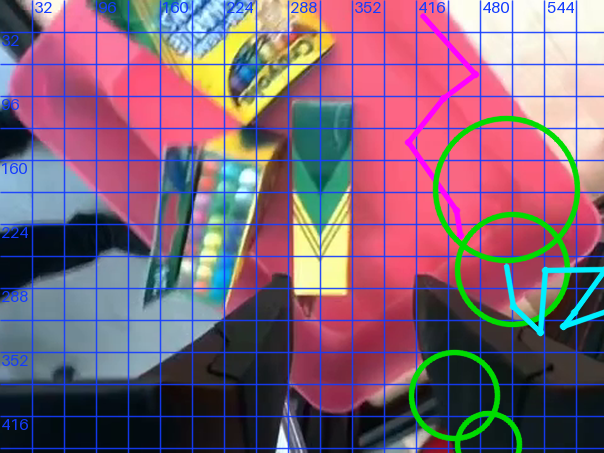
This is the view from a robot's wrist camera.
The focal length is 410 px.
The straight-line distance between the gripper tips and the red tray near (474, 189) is 176 mm.
